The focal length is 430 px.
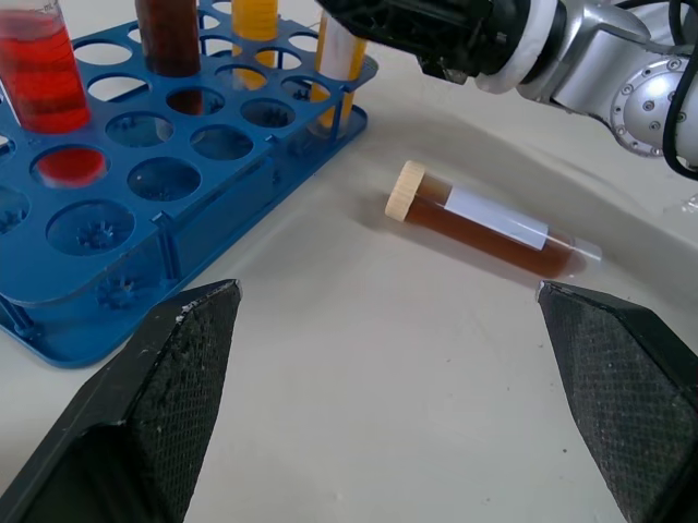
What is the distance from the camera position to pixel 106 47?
274mm

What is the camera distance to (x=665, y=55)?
20.1cm

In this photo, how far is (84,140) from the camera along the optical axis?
7.34 inches

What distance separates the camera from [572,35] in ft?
0.68

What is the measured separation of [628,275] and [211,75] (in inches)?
10.91

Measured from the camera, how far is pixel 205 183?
18.3 cm

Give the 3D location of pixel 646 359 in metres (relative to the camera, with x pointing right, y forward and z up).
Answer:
(0.045, 0.065, -0.015)

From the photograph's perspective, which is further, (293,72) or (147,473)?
(293,72)

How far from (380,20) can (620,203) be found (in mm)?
232

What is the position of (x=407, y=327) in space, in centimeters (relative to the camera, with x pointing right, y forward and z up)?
(2.8, 21.0, -3.1)

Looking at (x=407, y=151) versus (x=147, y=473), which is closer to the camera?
(x=147, y=473)

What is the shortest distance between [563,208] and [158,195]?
258 mm

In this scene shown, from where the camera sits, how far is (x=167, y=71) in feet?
0.73

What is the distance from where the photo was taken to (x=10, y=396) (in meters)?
0.16

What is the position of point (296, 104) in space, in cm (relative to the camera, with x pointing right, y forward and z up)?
(-2.9, 23.2, 8.7)

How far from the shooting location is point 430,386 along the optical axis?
0.629ft

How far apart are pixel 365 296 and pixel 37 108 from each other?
166 millimetres

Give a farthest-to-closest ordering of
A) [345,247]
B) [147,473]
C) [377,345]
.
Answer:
1. [345,247]
2. [377,345]
3. [147,473]

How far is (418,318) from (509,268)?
0.242ft

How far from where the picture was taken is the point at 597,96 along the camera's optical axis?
22.0 cm

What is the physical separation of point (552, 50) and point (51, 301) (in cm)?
24.3

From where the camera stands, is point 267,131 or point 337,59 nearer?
point 267,131

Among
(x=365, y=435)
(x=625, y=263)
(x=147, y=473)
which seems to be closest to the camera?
(x=147, y=473)
